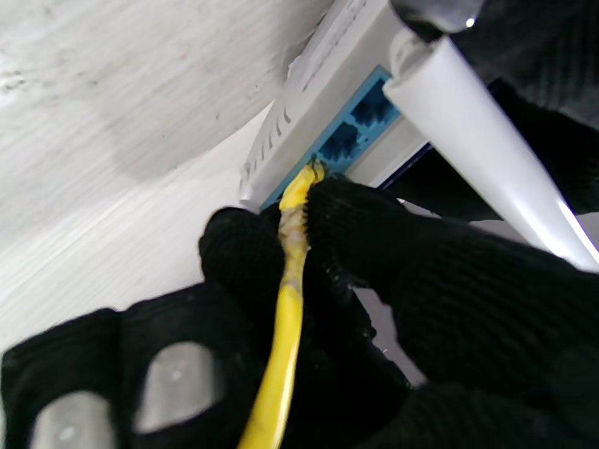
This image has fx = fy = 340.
Question: Less than 300 mm from the camera: is that where the spot at (138,241) is? Write 1 for yes and 0 for no.
Answer: 1

Question: Less than 280 mm from the camera: is that where the spot at (122,137) is? Write 1 for yes and 0 for no.
Answer: 1

Question: Less than 290 mm from the camera: is that where the spot at (365,345) is? Write 1 for yes and 0 for no.
Answer: 1

Question: Less than 690 mm from the camera: is that where the spot at (196,280) is? Write 1 for yes and 0 for no.
Answer: 1

